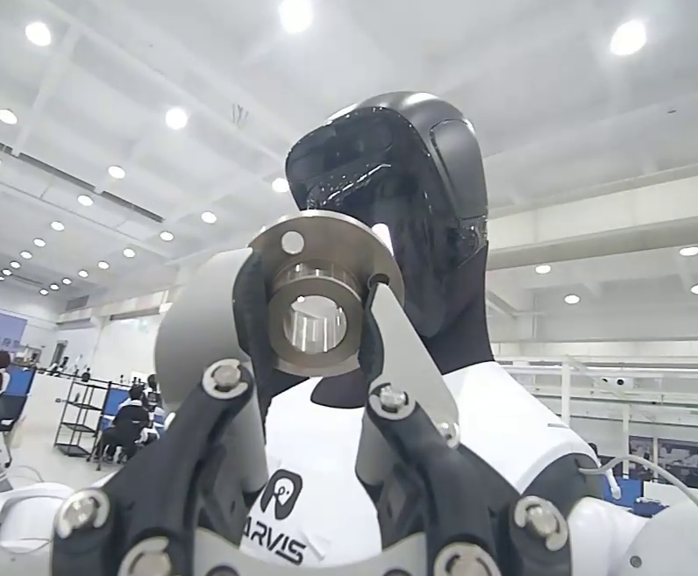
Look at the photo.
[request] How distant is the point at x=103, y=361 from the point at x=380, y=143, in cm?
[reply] ~722.1 cm
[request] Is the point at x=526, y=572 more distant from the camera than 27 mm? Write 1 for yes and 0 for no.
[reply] 1
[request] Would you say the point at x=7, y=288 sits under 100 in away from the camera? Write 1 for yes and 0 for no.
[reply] 0
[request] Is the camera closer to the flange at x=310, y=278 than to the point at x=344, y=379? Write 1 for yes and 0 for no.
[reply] 1
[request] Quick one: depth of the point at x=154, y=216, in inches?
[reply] ~280.6 in
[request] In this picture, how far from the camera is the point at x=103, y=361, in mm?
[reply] ~6265 mm
